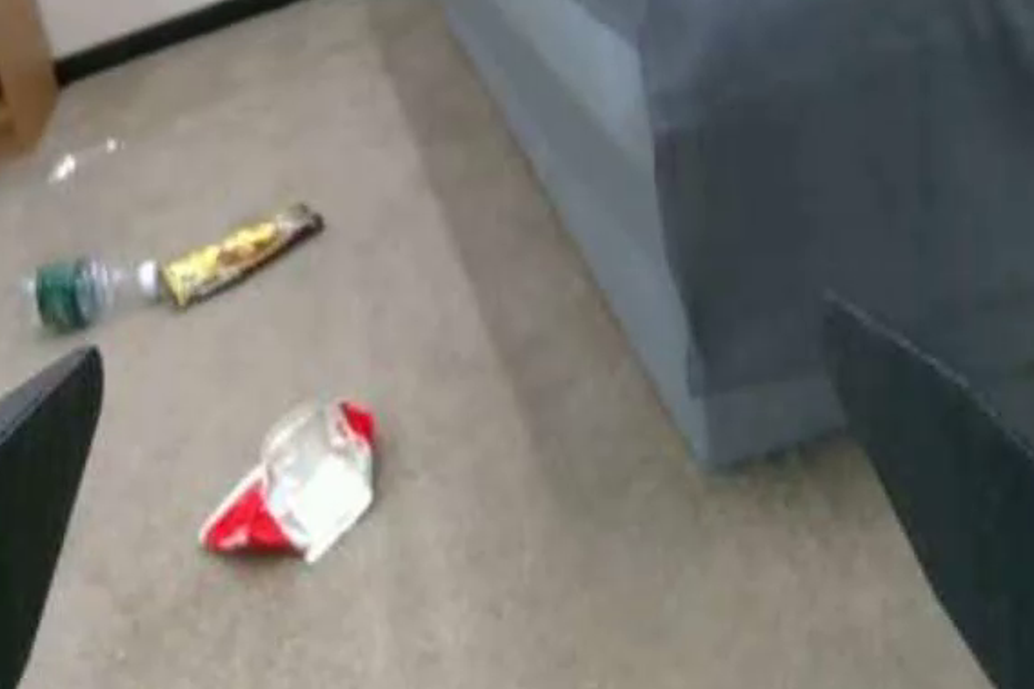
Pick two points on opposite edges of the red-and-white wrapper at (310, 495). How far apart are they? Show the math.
True size ≈ 8.5 cm
Edges: (261, 461), (351, 524)
Size in the image = √((351 − 261)² + (524 − 461)²) = 110 px
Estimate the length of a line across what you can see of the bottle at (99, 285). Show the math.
True size ≈ 15.4 cm
Edges: (33, 307), (157, 266)
Size in the image = √((157 − 33)² + (307 − 266)²) = 131 px
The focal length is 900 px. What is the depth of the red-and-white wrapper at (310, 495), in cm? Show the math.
Distance = focal length × true size / size in the image = 900 × 8.5 / 110 = 69.5 cm
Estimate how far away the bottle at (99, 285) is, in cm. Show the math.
Distance = focal length × true size / size in the image = 900 × 15.4 / 131 = 105.8 cm
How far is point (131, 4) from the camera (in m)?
1.97
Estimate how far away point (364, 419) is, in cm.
79.1
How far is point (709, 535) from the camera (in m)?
0.64
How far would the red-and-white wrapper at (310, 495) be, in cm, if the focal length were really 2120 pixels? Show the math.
Distance = focal length × true size / size in the image = 2120 × 8.5 / 110 = 163.8 cm
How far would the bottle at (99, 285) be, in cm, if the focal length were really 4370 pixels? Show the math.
Distance = focal length × true size / size in the image = 4370 × 15.4 / 131 = 513.7 cm
